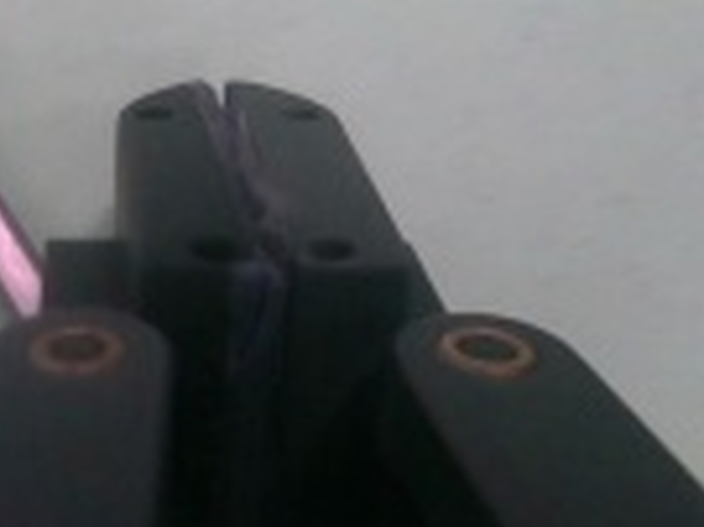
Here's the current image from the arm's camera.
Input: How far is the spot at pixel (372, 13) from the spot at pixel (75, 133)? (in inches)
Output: The real-world distance between the spot at pixel (372, 13) and the spot at pixel (75, 133) is approximately 1.3 inches.
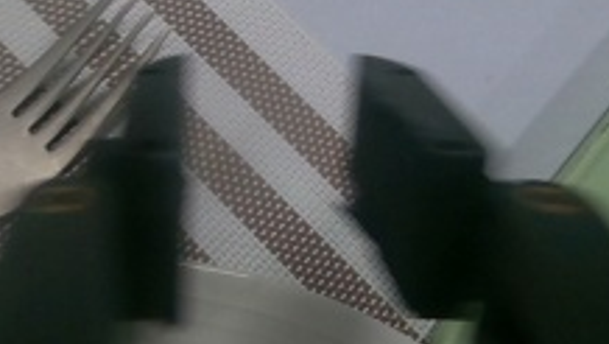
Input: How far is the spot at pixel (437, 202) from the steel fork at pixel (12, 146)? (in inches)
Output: The real-world distance between the spot at pixel (437, 202) and the steel fork at pixel (12, 146) is approximately 3.9 inches.
